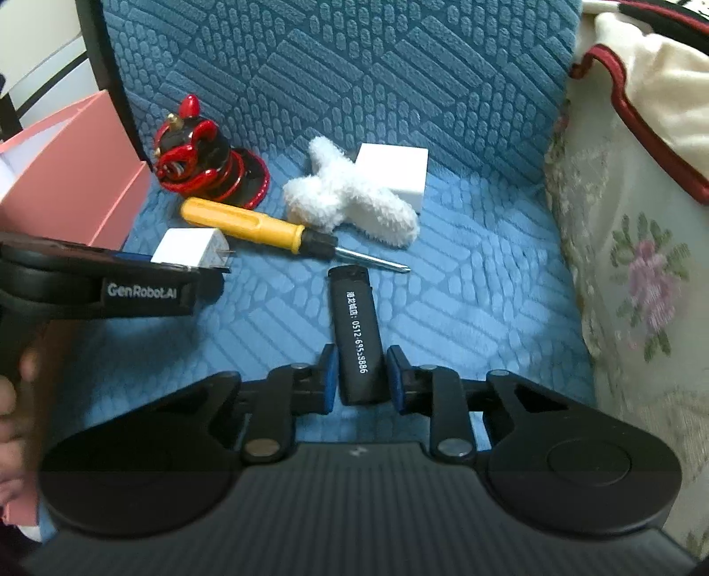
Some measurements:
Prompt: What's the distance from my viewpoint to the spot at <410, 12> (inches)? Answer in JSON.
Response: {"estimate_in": 6.4}

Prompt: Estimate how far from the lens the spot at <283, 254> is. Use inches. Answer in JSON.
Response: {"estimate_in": 8.6}

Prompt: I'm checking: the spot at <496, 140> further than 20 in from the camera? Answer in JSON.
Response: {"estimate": false}

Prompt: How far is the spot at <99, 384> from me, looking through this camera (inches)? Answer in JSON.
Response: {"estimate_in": 6.5}

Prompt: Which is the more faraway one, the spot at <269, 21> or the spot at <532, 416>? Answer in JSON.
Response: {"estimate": "spot at <269, 21>"}

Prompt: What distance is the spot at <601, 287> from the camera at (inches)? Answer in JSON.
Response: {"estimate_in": 6.3}

